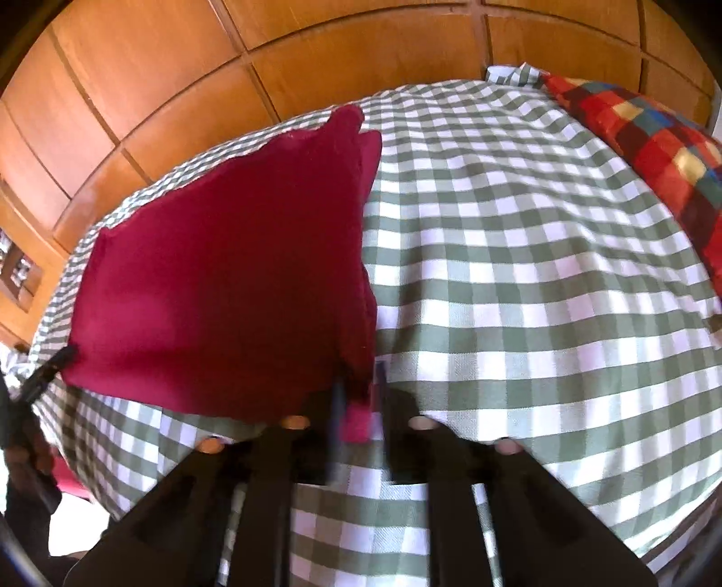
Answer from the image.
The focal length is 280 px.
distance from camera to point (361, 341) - 123 mm.
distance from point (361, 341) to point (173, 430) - 152 mm.
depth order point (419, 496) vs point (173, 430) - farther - Point (173, 430).
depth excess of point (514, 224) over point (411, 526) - 66 mm.
